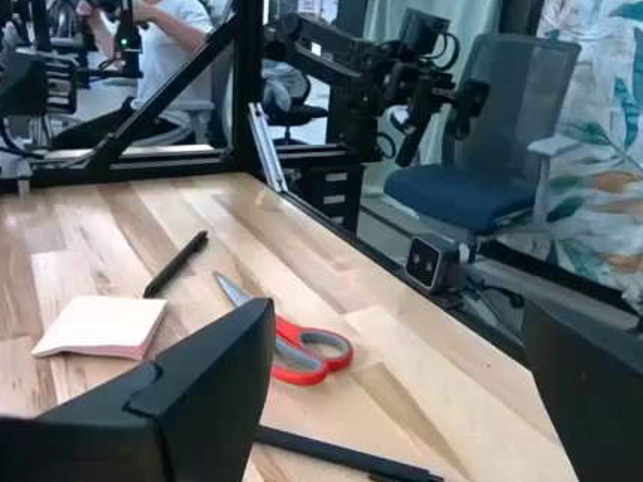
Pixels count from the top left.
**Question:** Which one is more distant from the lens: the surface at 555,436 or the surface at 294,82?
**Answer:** The surface at 294,82

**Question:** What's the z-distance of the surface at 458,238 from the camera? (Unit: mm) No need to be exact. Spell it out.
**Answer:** One thousand eight hundred thirty millimetres

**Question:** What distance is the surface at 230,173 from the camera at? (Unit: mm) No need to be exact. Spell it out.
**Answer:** Seven hundred eighty-seven millimetres

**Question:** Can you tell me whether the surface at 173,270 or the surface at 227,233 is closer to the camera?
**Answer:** The surface at 173,270

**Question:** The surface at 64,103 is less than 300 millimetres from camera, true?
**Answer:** No

